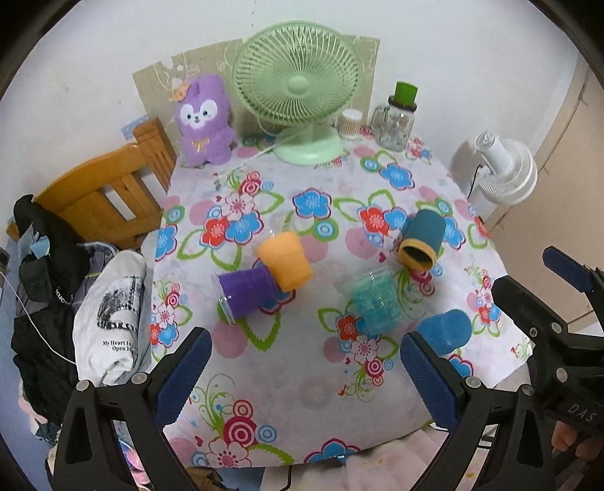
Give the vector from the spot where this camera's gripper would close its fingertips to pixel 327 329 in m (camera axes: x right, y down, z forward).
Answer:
(0.035, 0.064, 0.200)

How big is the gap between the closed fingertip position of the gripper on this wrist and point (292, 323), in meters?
0.213

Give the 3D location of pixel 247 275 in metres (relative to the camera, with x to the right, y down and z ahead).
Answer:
(-0.077, 0.016, 0.309)

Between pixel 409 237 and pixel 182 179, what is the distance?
514 millimetres

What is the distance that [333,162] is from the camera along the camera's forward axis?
0.497 metres

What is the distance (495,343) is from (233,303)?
45.8cm

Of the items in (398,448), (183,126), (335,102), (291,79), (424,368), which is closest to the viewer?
(424,368)

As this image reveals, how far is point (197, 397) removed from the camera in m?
0.278

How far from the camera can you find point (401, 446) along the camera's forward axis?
9.44 inches

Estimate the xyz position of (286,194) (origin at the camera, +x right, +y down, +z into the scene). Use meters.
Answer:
(-0.035, -0.138, 0.451)

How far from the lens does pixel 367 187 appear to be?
0.461 meters

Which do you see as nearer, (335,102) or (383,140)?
(335,102)

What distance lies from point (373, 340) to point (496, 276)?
1.039 ft

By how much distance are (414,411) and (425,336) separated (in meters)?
0.120

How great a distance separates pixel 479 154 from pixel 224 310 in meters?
0.882

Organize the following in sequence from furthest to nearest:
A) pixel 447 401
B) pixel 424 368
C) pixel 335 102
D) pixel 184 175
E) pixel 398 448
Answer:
pixel 184 175 > pixel 335 102 > pixel 398 448 > pixel 424 368 > pixel 447 401

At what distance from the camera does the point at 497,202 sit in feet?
2.012

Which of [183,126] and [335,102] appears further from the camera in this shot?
[183,126]

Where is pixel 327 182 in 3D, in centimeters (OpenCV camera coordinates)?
(4.9, -17.0, 46.7)

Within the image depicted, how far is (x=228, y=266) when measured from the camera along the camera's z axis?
14.93 inches

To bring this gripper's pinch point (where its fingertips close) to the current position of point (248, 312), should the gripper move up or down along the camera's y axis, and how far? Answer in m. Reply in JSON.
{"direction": "down", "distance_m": 0.035}

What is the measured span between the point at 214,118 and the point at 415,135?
1.882ft

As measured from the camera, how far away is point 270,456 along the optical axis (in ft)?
0.787

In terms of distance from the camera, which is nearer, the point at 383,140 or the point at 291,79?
the point at 291,79

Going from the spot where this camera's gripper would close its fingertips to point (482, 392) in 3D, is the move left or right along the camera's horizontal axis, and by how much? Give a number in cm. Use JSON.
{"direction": "right", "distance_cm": 6.3}

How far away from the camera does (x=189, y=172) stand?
49.6cm

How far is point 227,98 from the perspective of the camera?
0.404 m
